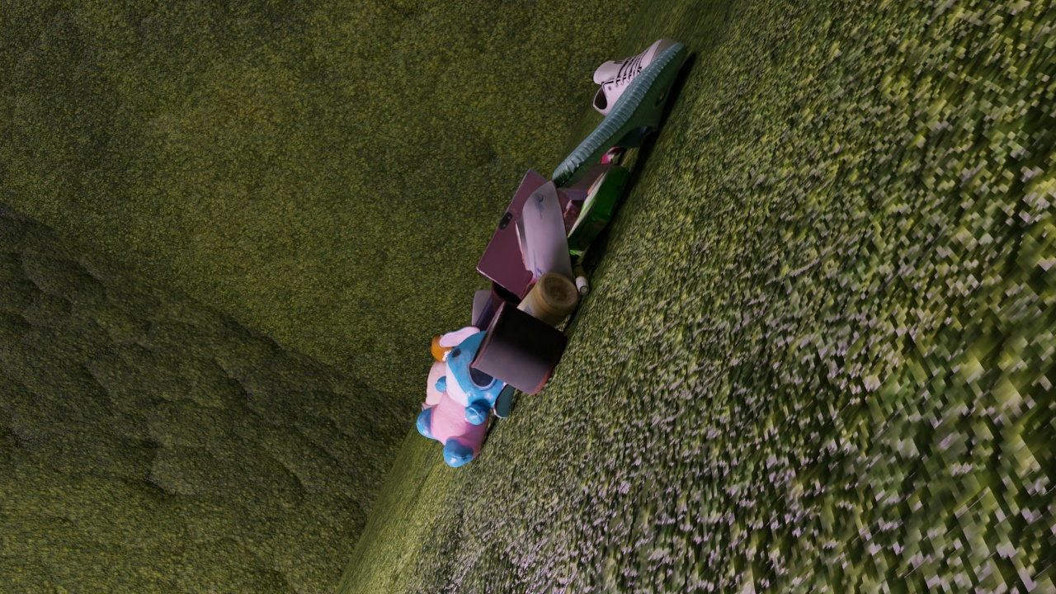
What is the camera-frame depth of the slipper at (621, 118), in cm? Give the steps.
Edges: (683, 44), (561, 187)
True size across the line of sight ~ 24.7 cm
Size in the image = sqrt((683 - 561)**2 + (187 - 44)**2) = 188 px
Focal length ~ 760 px
Depth = focal length * true size / size in the image = 760 * 24.7 / 188 = 99.9 cm
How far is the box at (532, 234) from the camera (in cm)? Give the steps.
Edges: (563, 190), (507, 290)
True size across the line of sight ~ 17.5 cm
Size in the image = sqrt((563 - 507)**2 + (290 - 190)**2) = 115 px
Depth = focal length * true size / size in the image = 760 * 17.5 / 115 = 115.7 cm
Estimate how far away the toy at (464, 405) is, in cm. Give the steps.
Edges: (486, 332), (448, 465)
True size across the line of sight ~ 19.5 cm
Size in the image = sqrt((486 - 448)**2 + (465 - 332)**2) = 138 px
Depth = focal length * true size / size in the image = 760 * 19.5 / 138 = 107.4 cm
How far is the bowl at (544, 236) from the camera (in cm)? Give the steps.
Edges: (550, 181), (565, 277)
True size across the line of sight ~ 12.3 cm
Size in the image = sqrt((565 - 550)**2 + (277 - 181)**2) = 97 px
Depth = focal length * true size / size in the image = 760 * 12.3 / 97 = 96.4 cm
